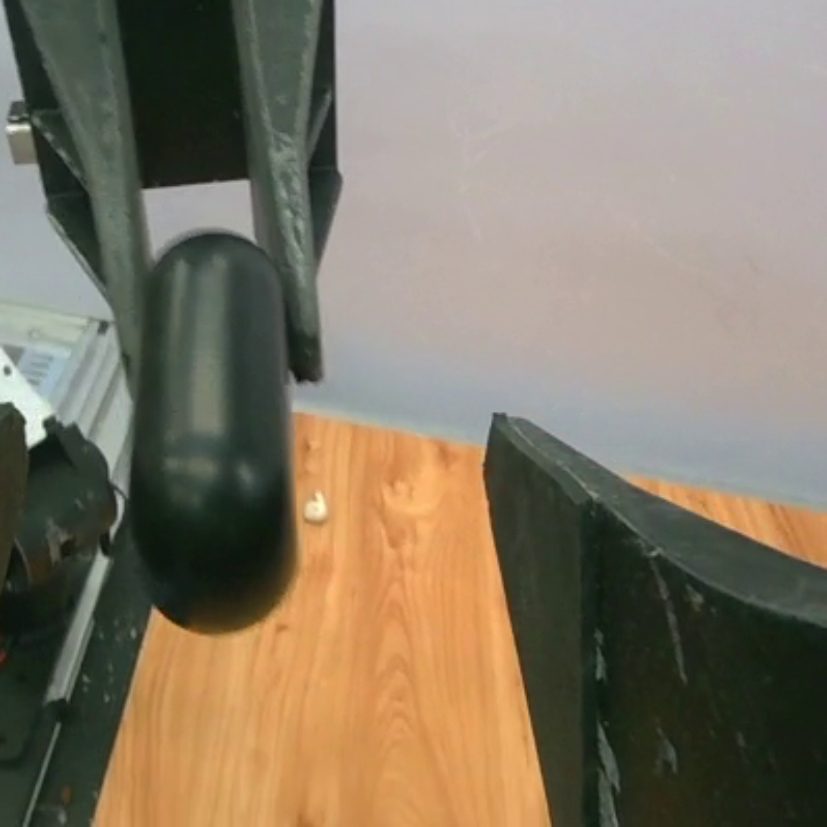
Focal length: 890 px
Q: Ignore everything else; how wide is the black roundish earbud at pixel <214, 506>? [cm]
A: 2.1 centimeters
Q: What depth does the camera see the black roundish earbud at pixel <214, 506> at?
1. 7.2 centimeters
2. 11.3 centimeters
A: 2
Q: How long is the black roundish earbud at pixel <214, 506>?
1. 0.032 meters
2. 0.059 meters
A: 2
